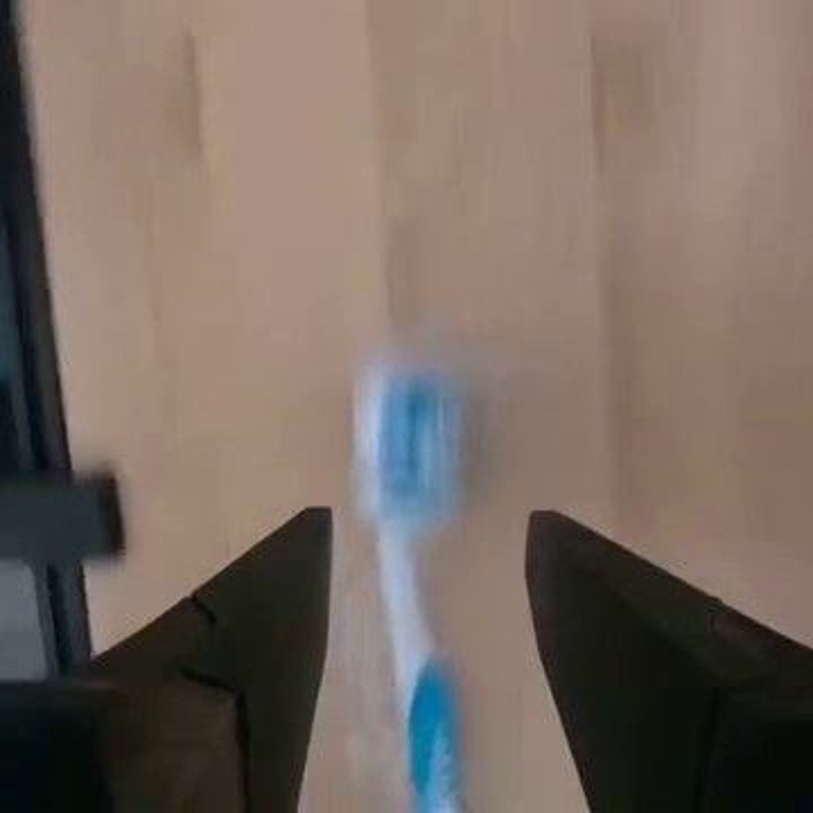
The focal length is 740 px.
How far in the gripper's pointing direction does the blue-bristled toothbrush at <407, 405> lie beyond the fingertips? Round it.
2 in.

